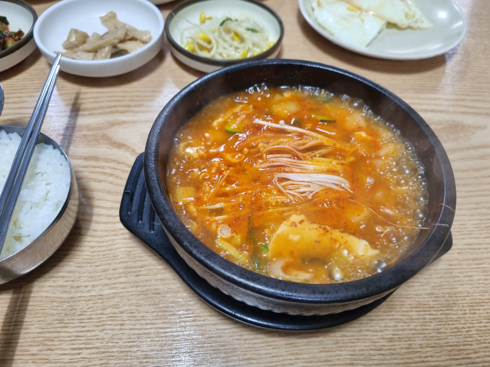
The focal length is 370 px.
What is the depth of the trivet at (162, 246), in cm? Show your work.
Opposite edges: (128, 175), (373, 309)
Real size ≈ 20.1 cm
Size in pixels = √((373 − 128)² + (309 − 175)²) = 279 px
Depth = focal length × real size ÷ size in pixels = 370 × 20.1 ÷ 279 = 26.7 cm
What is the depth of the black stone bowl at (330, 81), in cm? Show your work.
Opposite edges: (146, 187), (455, 187)
Real size ≈ 20.0 cm
Size in pixels = 455 − 146 = 309 px
Depth = focal length × real size ÷ size in pixels = 370 × 20.0 ÷ 309 = 23.9 cm
